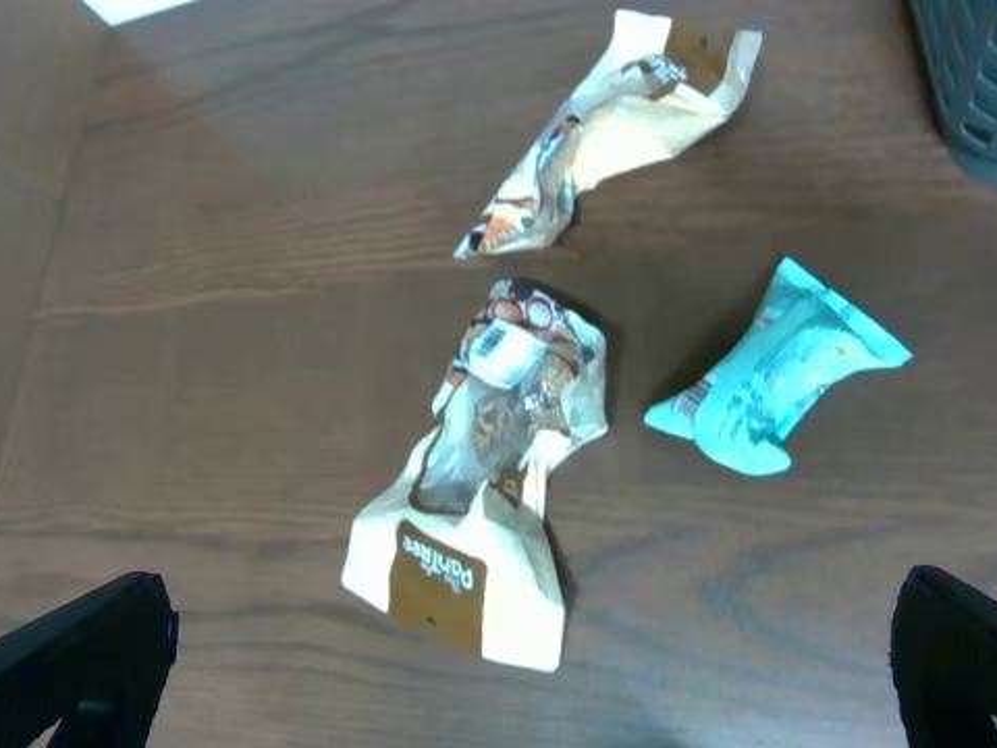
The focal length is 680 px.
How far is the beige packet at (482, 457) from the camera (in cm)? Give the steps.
True size: about 22.3 cm
Opposite edges: (446, 641), (518, 281)
Size in the image = sqrt((518 - 446)^2 + (641 - 281)^2) = 367 px
Distance from the camera = focal length * true size / size in the image = 680 * 22.3 / 367 = 41.3 cm
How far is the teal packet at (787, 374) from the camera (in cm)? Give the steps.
True size: about 11.5 cm
Opposite edges: (712, 458), (851, 304)
Size in the image = sqrt((851 - 712)^2 + (458 - 304)^2) = 207 px
Distance from the camera = focal length * true size / size in the image = 680 * 11.5 / 207 = 37.8 cm
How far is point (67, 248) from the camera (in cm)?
63.4
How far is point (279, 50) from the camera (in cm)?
62.0
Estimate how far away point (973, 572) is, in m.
0.331
